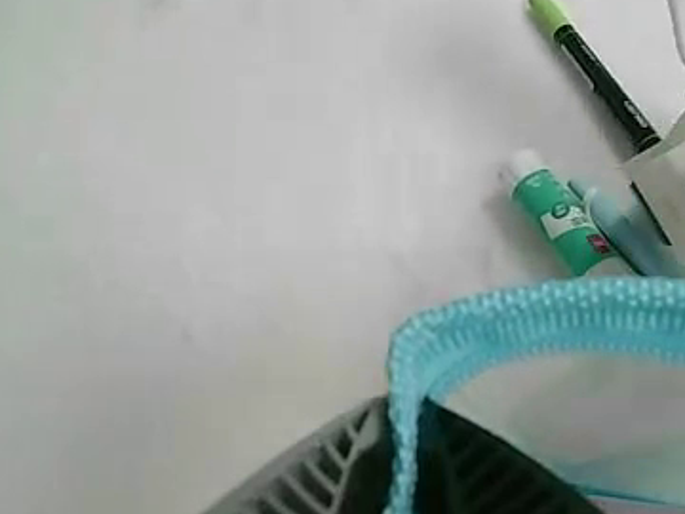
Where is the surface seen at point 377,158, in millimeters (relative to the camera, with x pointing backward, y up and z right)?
(-348, 39, 14)

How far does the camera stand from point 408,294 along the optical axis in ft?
1.060

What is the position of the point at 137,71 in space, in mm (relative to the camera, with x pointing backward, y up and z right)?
(-404, 84, -92)

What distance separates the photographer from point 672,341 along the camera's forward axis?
0.475 ft

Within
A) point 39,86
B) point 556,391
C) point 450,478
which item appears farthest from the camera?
point 39,86

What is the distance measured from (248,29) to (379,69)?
0.070 m

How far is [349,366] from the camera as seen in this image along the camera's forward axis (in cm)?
32.4

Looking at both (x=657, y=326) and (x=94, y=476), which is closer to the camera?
(x=657, y=326)

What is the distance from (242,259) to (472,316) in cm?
21.2

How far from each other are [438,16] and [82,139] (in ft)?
0.542

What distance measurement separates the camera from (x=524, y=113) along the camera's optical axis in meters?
0.337

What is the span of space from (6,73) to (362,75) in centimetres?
17.6

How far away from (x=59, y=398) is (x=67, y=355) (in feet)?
0.056

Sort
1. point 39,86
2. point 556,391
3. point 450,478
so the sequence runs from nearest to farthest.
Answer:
1. point 450,478
2. point 556,391
3. point 39,86

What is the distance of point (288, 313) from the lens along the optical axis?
33.4 centimetres

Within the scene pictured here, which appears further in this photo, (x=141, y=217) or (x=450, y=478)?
(x=141, y=217)

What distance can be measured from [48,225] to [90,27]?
0.105m

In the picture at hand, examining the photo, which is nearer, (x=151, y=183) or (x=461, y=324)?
(x=461, y=324)

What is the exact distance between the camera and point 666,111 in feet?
1.068

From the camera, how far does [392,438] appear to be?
129mm

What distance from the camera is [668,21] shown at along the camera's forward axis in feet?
1.106

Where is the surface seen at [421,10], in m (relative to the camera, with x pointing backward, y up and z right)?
(-0.372, 0.107, 0.034)

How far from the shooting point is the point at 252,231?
0.350m
